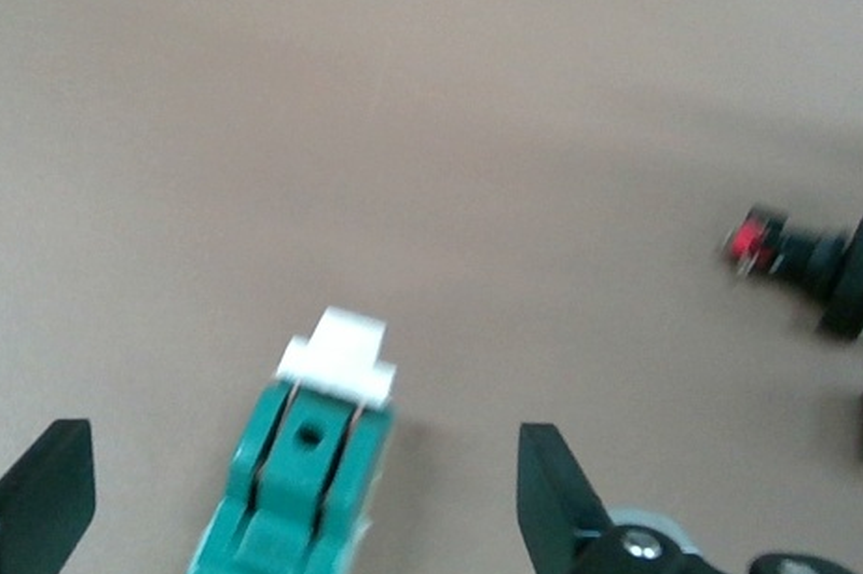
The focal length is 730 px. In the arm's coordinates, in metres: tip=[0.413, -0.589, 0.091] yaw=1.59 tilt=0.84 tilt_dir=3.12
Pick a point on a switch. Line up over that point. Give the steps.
Switch: pixel (299, 481)
Spot straight below the gripper: (308, 556)
Gap right in the picture ≈ -0.003 m
Gap up in the picture ≈ 0.017 m
Picture right, in the arm's axes = (cos(yaw), sin(yaw)) = (cos(1.59), sin(1.59)) = (-0.019, 1.000)
Picture up, in the arm's axes = (-sin(yaw), cos(yaw)) = (-1.000, -0.019)
Move = gap right * picture right + gap up * picture up = -0.003 * (-0.019, 1.000) + 0.017 * (-1.000, -0.019) = (-0.017, -0.003) m
Goal = tip + move = (0.413, -0.589) + (-0.017, -0.003) = (0.396, -0.592) m
Length of the move = sqrt((-0.017)^2 + (-0.003)^2) = 0.017 m
Lined up already (within 0.02 m)? 0.017 < 0.02, so yes
